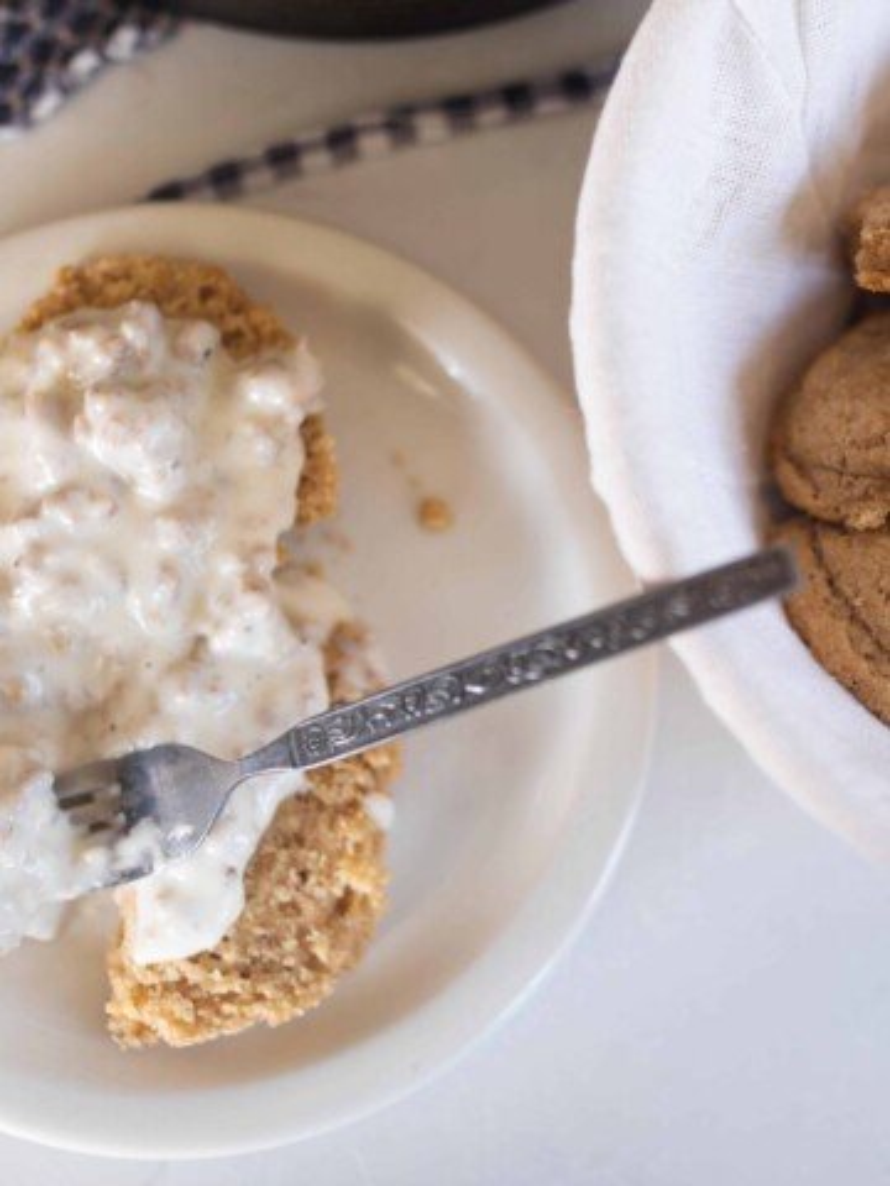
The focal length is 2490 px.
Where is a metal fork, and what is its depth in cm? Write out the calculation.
Pixel: (530, 660)
Opposite edges: (77, 824), (789, 564)
Size in the image = sqrt((789 - 77)**2 + (824 - 564)**2) = 758 px
Physical size ~ 15.5 cm
Depth = focal length * physical size / size in the image = 2490 * 15.5 / 758 = 50.9 cm
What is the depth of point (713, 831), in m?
0.59
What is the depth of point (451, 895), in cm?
57.5
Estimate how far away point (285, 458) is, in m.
0.54
